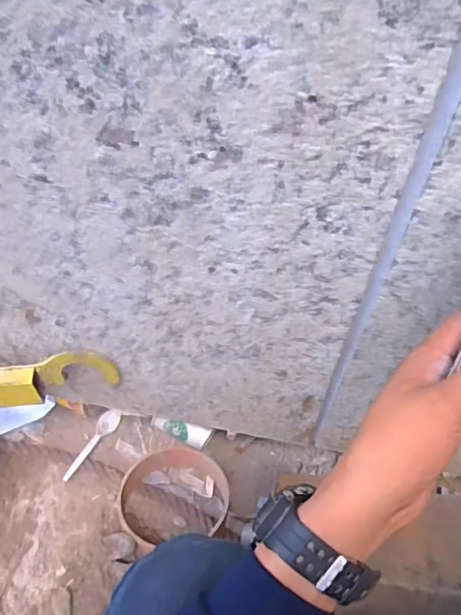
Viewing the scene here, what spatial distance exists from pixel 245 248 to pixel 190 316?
131 millimetres

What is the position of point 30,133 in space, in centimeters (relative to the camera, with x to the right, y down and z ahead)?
(-14.3, -12.1, 42.4)

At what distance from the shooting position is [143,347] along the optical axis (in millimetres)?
641

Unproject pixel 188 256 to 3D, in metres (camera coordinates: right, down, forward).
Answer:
(-0.035, -0.040, 0.492)

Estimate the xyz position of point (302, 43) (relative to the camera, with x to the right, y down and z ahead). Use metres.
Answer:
(0.041, -0.142, 0.324)

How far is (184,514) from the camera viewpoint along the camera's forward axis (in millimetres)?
816

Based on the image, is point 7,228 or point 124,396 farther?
point 124,396

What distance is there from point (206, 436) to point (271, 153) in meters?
0.572

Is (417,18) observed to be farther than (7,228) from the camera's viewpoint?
No

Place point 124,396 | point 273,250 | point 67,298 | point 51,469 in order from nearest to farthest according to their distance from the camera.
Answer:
point 273,250
point 67,298
point 124,396
point 51,469

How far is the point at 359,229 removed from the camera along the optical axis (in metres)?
0.422

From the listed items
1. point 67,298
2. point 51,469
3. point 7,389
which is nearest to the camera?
point 67,298

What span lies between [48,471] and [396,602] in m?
0.551

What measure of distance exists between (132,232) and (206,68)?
0.170 m

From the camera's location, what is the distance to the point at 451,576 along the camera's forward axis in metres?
0.607

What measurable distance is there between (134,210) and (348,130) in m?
0.185

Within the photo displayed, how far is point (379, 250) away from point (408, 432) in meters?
0.195

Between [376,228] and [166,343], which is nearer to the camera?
[376,228]

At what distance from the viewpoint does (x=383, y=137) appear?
0.357 m

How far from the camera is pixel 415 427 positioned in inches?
10.96

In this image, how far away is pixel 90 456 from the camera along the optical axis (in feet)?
2.852

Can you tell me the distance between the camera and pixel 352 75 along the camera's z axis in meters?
0.331

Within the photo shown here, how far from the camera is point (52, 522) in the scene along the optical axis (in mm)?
800
